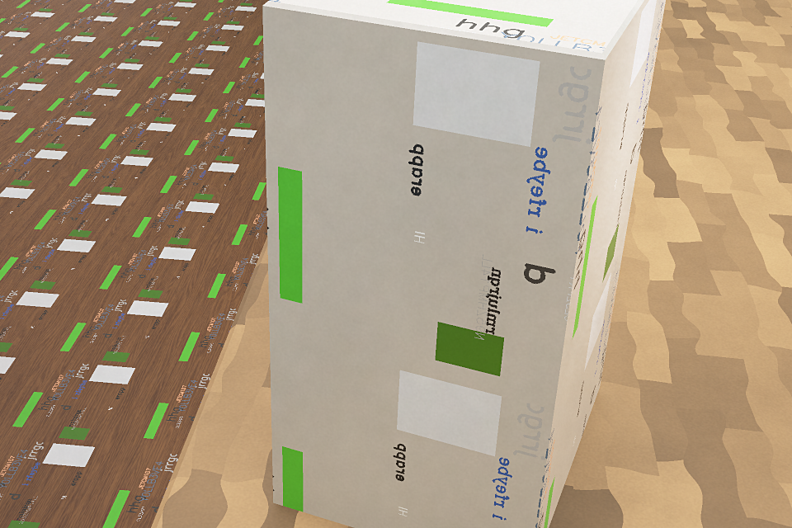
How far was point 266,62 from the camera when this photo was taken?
20.0 centimetres

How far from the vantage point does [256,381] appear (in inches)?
11.73

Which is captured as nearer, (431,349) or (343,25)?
(343,25)

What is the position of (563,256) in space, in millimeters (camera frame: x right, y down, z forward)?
(31, -1, 196)

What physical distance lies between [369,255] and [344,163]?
20 millimetres

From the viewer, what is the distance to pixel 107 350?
1.940m

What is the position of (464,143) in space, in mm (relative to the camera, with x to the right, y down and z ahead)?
(12, -22, 193)

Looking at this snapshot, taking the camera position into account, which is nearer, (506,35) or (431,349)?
(506,35)

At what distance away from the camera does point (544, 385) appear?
8.30 inches

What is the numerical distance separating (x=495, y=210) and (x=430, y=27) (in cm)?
3.6

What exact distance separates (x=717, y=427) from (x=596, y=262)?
8.9 cm

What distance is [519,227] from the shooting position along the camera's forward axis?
196 millimetres

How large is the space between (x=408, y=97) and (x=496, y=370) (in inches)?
2.30

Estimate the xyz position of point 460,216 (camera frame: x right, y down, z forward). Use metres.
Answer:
(0.012, -0.009, 0.200)

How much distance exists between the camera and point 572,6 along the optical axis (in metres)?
0.200

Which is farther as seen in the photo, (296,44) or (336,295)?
(336,295)

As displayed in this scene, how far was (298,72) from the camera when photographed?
0.650 ft

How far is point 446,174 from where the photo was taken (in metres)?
0.197

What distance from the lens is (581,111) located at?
0.182m

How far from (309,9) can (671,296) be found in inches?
7.73

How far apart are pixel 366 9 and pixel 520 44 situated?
0.030 m
